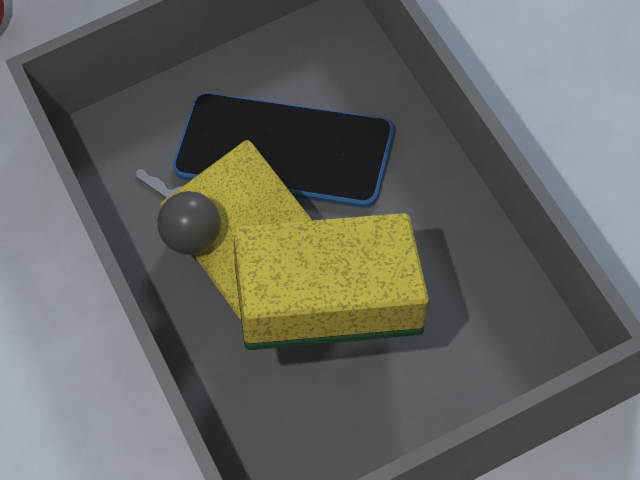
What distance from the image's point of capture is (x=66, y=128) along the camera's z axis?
0.97 meters

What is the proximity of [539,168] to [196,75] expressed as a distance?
254mm

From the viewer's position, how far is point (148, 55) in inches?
38.09

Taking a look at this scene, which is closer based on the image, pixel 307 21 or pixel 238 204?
pixel 238 204

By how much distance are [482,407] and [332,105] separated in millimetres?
247

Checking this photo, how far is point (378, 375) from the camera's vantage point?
861 millimetres

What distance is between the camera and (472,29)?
985 mm

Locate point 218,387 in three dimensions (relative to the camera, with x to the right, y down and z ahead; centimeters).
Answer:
(-6.4, 9.3, 86.8)

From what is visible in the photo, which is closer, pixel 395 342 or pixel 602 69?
pixel 395 342

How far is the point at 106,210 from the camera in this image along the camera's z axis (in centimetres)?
93.8

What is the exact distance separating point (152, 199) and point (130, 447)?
0.582ft

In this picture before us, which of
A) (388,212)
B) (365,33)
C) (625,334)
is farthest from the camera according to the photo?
(365,33)

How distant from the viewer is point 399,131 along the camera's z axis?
946 millimetres

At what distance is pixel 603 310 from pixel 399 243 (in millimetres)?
126

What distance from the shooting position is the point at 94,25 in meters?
0.92

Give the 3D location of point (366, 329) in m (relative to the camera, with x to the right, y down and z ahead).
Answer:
(0.027, 0.052, 0.800)

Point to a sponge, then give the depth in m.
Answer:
(329,281), 0.794 m

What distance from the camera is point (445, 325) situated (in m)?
0.87
